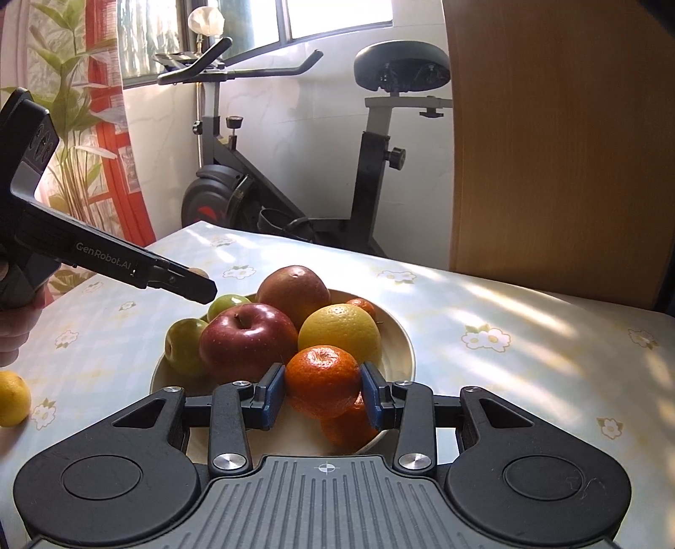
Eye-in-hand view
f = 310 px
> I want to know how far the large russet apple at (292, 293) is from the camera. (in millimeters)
241 millimetres
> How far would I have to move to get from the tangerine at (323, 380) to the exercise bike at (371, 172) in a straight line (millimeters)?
676 millimetres
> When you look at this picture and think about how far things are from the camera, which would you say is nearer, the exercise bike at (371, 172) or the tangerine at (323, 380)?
the tangerine
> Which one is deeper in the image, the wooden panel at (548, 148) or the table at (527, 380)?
the wooden panel
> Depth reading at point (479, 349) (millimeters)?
240 millimetres
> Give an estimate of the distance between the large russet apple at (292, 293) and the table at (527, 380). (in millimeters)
197 millimetres
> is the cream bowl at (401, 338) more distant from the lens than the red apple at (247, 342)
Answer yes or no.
yes
